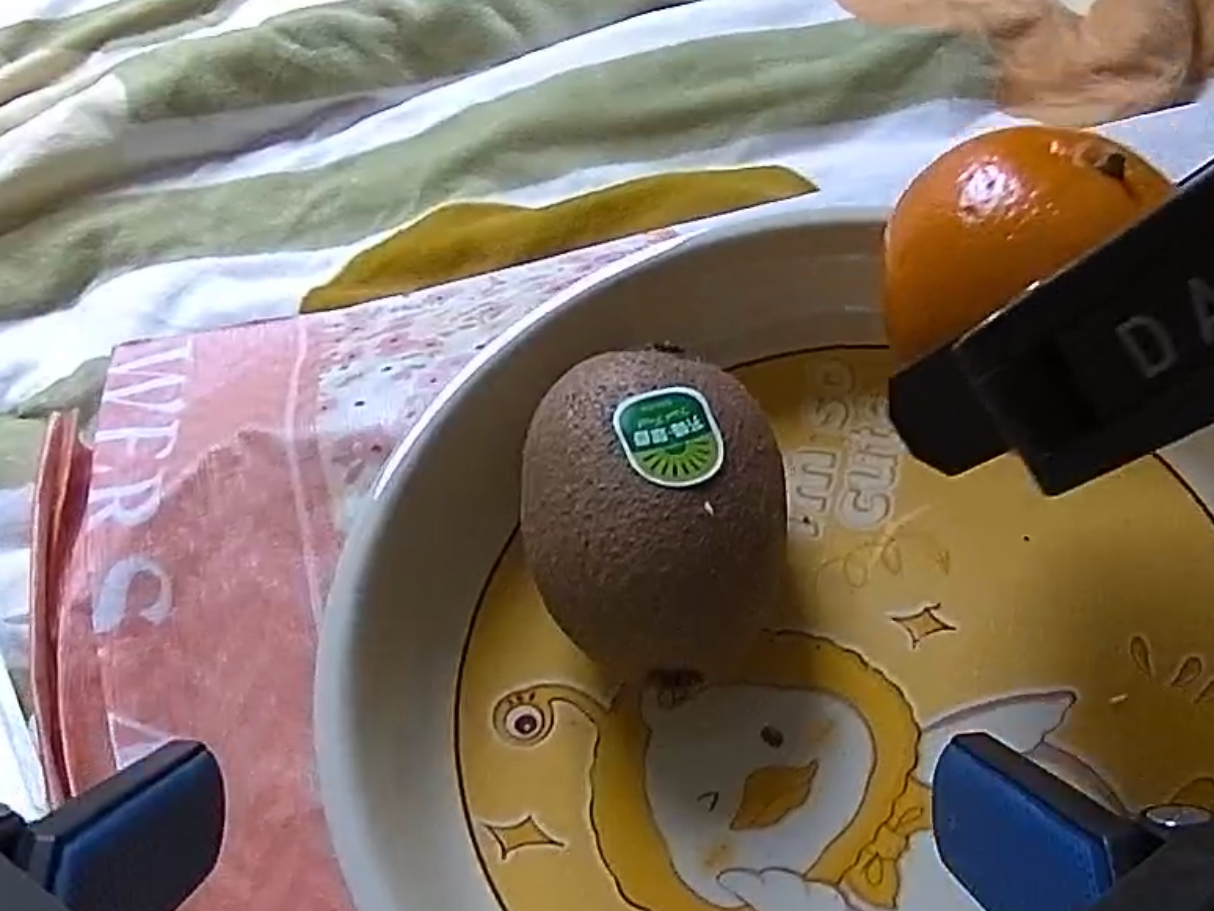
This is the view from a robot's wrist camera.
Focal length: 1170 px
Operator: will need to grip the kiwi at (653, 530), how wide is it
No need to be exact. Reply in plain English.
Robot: Just about 5cm.
